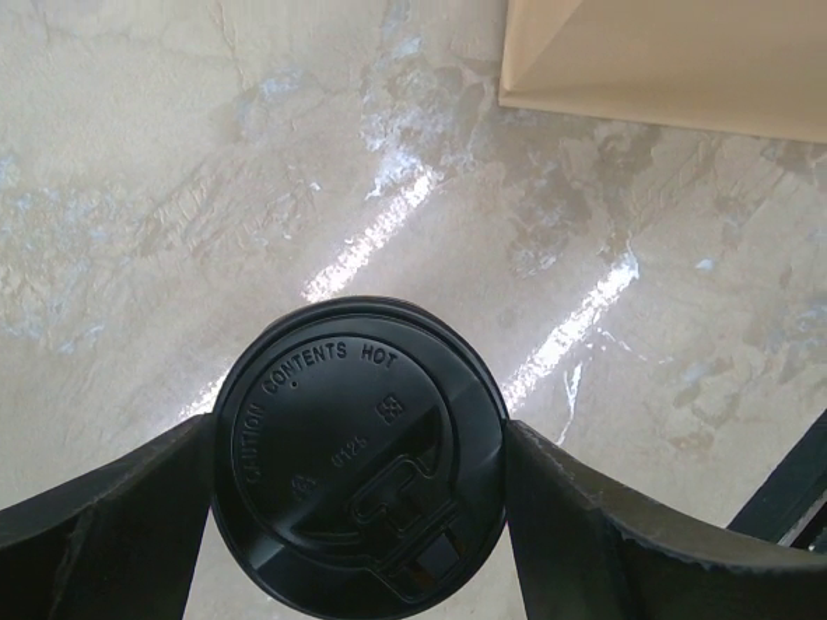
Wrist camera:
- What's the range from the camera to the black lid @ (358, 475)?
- 13.8 centimetres
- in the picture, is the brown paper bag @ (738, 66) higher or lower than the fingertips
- higher
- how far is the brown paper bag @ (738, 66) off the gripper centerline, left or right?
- right 15.8 centimetres
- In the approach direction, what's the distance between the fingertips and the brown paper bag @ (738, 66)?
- 15.7 centimetres
